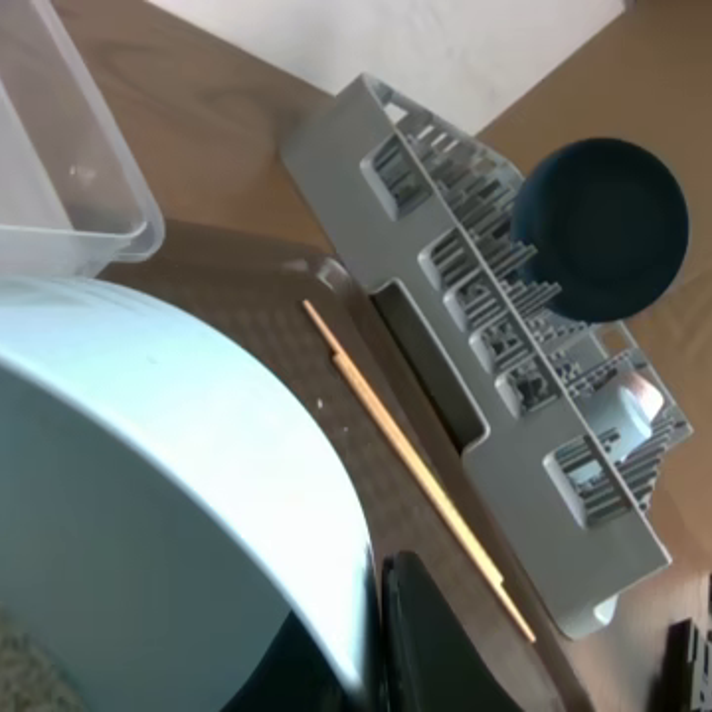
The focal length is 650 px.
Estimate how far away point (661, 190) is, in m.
0.662
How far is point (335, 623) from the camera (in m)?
0.069
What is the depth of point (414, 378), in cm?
53.2
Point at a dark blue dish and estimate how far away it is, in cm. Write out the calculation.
Position in the image: (598, 210)
Opposite edges: (553, 155), (652, 303)
Apparent size = √((652 − 553)² + (303 − 155)²) = 178 px
Real size ≈ 19.8 cm
Depth = focal length × real size / apparent size = 650 × 19.8 / 178 = 72.3 cm
